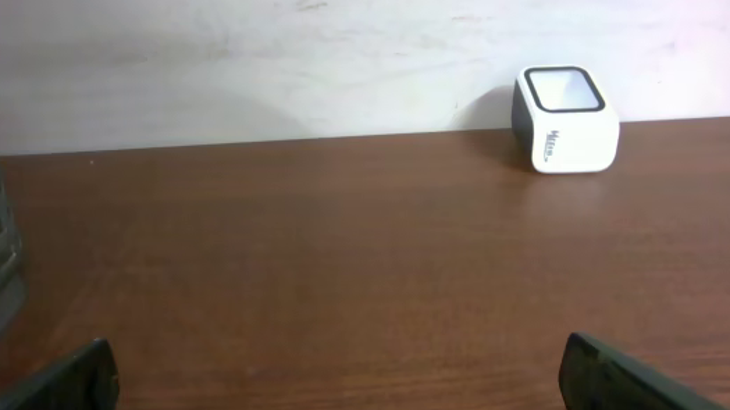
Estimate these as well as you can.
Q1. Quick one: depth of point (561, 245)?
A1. 0.407 meters

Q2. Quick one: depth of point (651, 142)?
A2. 0.580 meters

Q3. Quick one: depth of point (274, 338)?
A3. 0.324 meters

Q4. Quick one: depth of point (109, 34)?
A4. 0.552 meters

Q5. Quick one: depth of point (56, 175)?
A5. 0.561 meters

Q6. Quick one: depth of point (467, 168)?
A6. 0.537 meters

